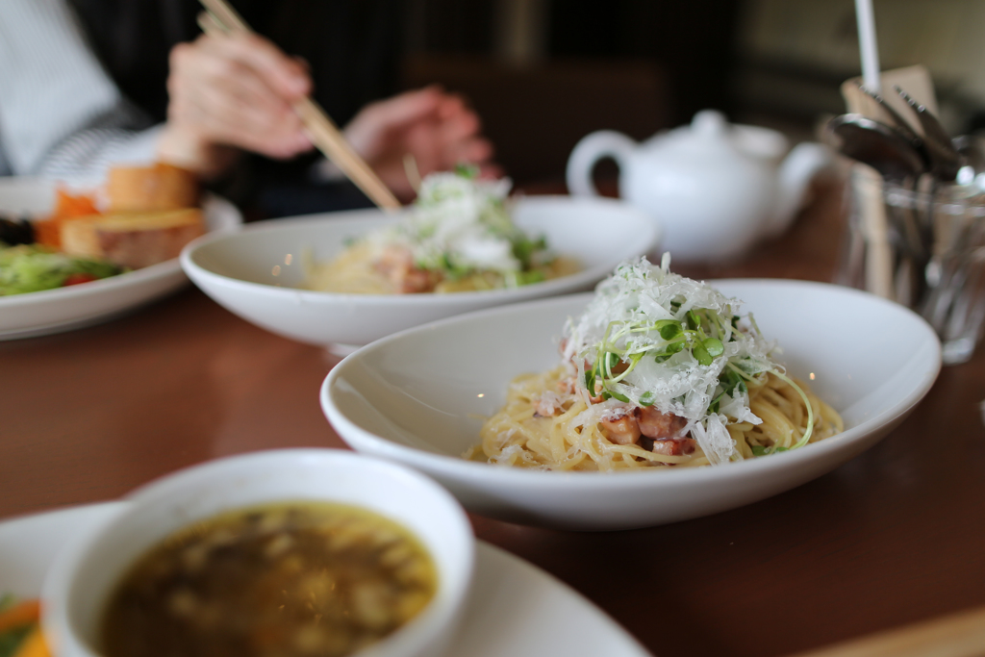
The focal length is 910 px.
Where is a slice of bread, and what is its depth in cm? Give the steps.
Pixel: (132, 236)
Edge pixels: (62, 241), (204, 231)
Span in pixels = √((204 - 62)² + (241 - 231)²) = 142 px
Physical span ≈ 9.3 cm
Distance = focal length × physical span / span in pixels = 910 × 9.3 / 142 = 59.6 cm
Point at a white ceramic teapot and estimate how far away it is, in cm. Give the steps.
Pixel: (705, 182)
Edge pixels: (568, 170), (806, 190)
Span in pixels = √((806 - 568)² + (190 - 170)²) = 239 px
Physical span ≈ 16.8 cm
Distance = focal length × physical span / span in pixels = 910 × 16.8 / 239 = 64.0 cm
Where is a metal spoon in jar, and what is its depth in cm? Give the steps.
Pixel: (896, 173)
Edge pixels: (861, 114), (921, 293)
Span in pixels = √((921 - 861)² + (293 - 114)²) = 189 px
Physical span ≈ 9.9 cm
Distance = focal length × physical span / span in pixels = 910 × 9.9 / 189 = 47.7 cm
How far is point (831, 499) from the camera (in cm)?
37.4
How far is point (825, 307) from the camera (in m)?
0.459
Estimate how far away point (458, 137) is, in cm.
85.7
